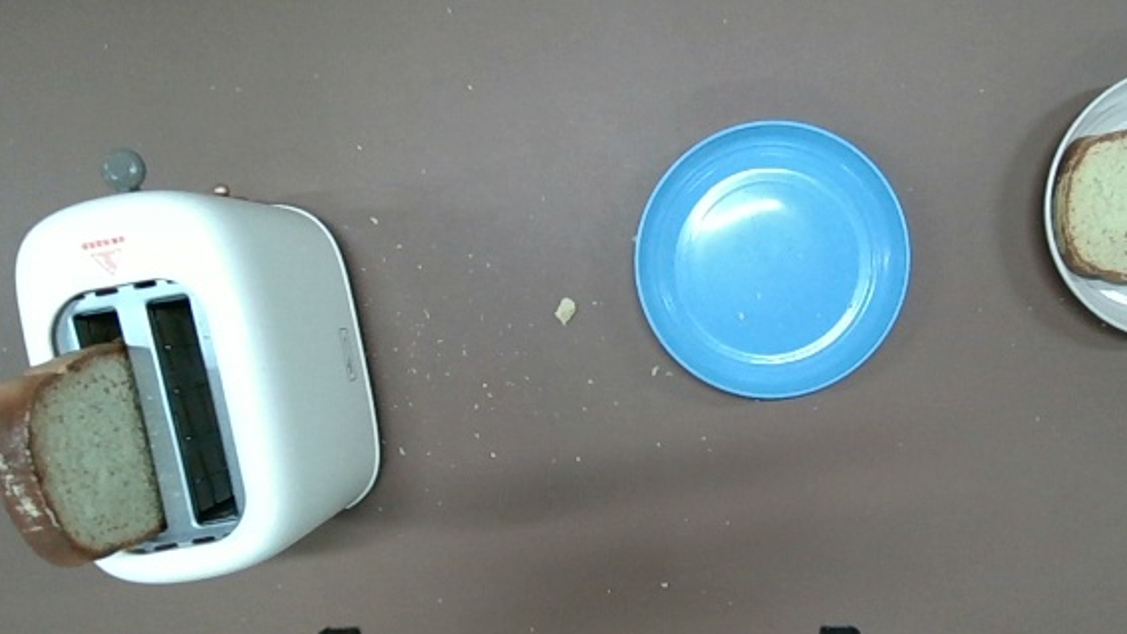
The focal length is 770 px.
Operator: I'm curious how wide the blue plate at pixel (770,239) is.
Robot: 19.8 cm
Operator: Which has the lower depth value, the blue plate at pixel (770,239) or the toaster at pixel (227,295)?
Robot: the toaster
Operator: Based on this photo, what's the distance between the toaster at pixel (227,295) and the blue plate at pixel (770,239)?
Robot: 35.9 cm
